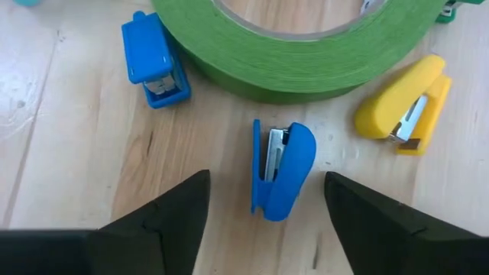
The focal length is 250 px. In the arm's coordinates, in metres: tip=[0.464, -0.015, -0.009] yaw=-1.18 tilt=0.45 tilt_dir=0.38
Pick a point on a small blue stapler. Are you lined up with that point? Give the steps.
Small blue stapler: pixel (291, 152)
Where the gripper would land: (270, 181)
Offset right in the picture ≈ 0.007 m
Offset up in the picture ≈ 0.012 m
Picture right, in the arm's axes = (cos(yaw), sin(yaw)) = (cos(-1.18), sin(-1.18)) = (0.381, -0.925)
Picture up, in the arm's axes = (-sin(yaw), cos(yaw)) = (0.925, 0.381)
Move = offset right × picture right + offset up × picture up = 0.007 × (0.381, -0.925) + 0.012 × (0.925, 0.381) = (0.014, -0.002) m
New position = tip + move = (0.464, -0.015) + (0.014, -0.002) = (0.478, -0.017) m
Distance to move = √(0.014² + (-0.002)²) = 0.014 m
Lined up (within 0.02 m)? 0.014 < 0.02, so yes
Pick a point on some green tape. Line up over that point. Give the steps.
Green tape: pixel (276, 69)
Where the gripper would land: (270, 181)
Offset right in the picture ≈ 0.000 m
Offset up in the picture ≈ 0.042 m
Picture right, in the arm's axes = (cos(yaw), sin(yaw)) = (cos(-1.18), sin(-1.18)) = (0.381, -0.925)
Picture up, in the arm's axes = (-sin(yaw), cos(yaw)) = (0.925, 0.381)
Move = offset right × picture right + offset up × picture up = 0.000 × (0.381, -0.925) + 0.042 × (0.925, 0.381) = (0.039, 0.016) m
New position = tip + move = (0.464, -0.015) + (0.039, 0.016) = (0.503, 0.001) m
Distance to move = √(0.039² + 0.016²) = 0.042 m
Lined up before moving (within 0.02 m)? 0.042 ≥ 0.02, so no
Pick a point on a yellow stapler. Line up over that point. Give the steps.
Yellow stapler: pixel (396, 115)
Where the gripper would land: (270, 181)
Offset right in the picture ≈ 0.048 m
Offset up in the picture ≈ 0.027 m
Picture right, in the arm's axes = (cos(yaw), sin(yaw)) = (cos(-1.18), sin(-1.18)) = (0.381, -0.925)
Picture up, in the arm's axes = (-sin(yaw), cos(yaw)) = (0.925, 0.381)
Move = offset right × picture right + offset up × picture up = 0.048 × (0.381, -0.925) + 0.027 × (0.925, 0.381) = (0.043, -0.034) m
New position = tip + move = (0.464, -0.015) + (0.043, -0.034) = (0.507, -0.049) m
Distance to move = √(0.043² + (-0.034)²) = 0.055 m
Lined up before moving (within 0.02 m)? 0.055 ≥ 0.02, so no
